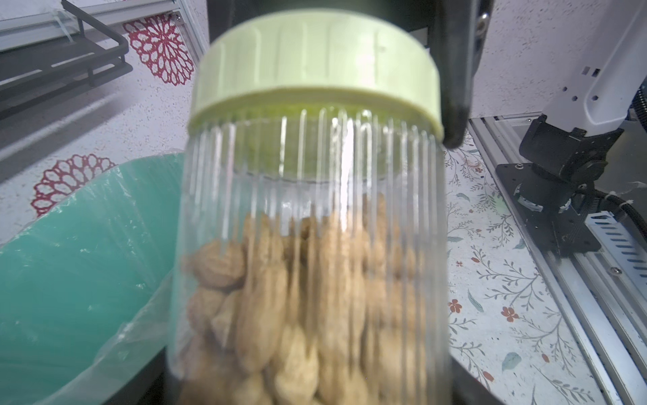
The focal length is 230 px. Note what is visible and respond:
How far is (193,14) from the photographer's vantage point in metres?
0.63

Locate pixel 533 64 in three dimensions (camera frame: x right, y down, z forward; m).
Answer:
(0.541, -0.304, 0.540)

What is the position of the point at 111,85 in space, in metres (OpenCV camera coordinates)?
(-0.418, -0.231, 0.483)

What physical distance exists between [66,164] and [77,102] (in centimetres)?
11.2

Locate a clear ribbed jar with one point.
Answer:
[315,218]

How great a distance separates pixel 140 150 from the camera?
542 mm

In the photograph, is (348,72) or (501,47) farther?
(501,47)

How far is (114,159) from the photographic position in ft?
1.61

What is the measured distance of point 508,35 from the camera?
1.668 feet

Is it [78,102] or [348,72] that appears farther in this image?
[78,102]

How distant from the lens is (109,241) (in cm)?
25.3

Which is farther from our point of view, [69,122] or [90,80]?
[69,122]

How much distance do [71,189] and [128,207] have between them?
0.27m

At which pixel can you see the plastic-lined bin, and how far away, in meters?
[81,245], 0.233 meters

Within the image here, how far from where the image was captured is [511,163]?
479mm

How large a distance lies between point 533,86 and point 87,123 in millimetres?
1018

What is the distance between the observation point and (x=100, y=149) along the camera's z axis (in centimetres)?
46.6

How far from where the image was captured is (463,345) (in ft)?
0.96

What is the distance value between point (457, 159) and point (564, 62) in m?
0.33
